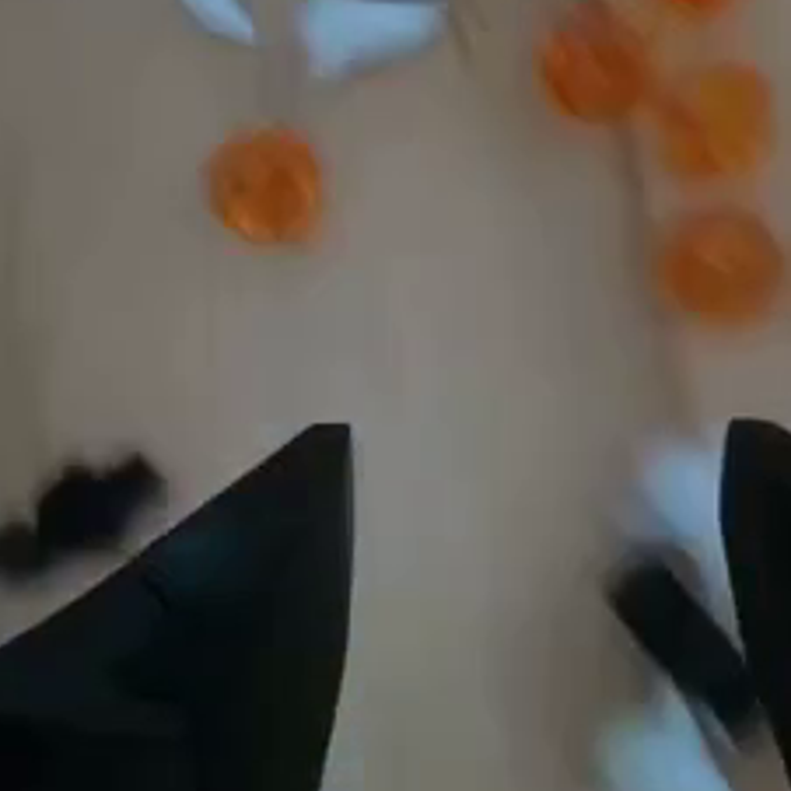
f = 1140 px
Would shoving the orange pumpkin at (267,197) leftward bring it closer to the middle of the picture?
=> no
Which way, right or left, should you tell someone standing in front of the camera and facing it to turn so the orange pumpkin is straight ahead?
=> right
